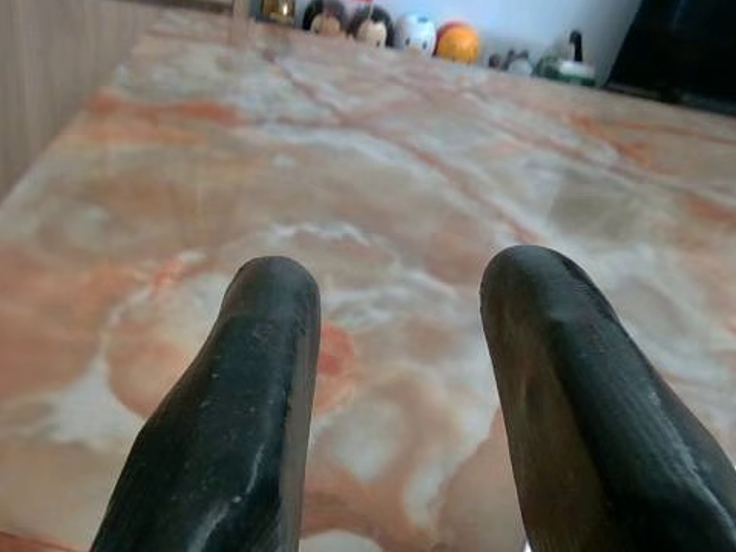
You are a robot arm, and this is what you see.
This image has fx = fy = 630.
[request] between the point at column 207, row 397 and the point at column 272, row 114 which is further from camera
Tell me briefly.
[reply] The point at column 272, row 114, by depth.
[request] Is it the case that the point at column 304, row 26 is closer to the camera than the point at column 118, row 75?
[reply] No.
[request] I want the one farther from the camera, the point at column 40, row 330 or the point at column 502, row 387. Answer in a sentence.
[reply] The point at column 40, row 330 is farther.
[request] I'd like the distance from the camera to the point at column 151, row 267. I need it in m. Answer in a sentence.
[reply] It's about 0.299 m away.
